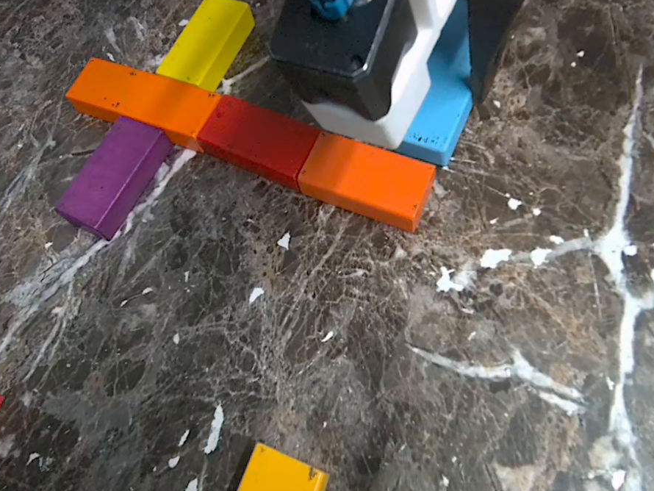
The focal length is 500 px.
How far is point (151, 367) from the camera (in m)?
0.23
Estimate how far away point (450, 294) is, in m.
0.22
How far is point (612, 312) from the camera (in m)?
0.21
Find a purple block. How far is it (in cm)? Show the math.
Pixel: (118, 172)
Opposite edges: (81, 227), (149, 126)
Apparent size = sqrt((149 - 81)^2 + (227 - 126)^2) = 122 px
Physical size: about 6.0 cm
Distance from the camera = focal length * physical size / apparent size = 500 * 6.0 / 122 = 24.6 cm
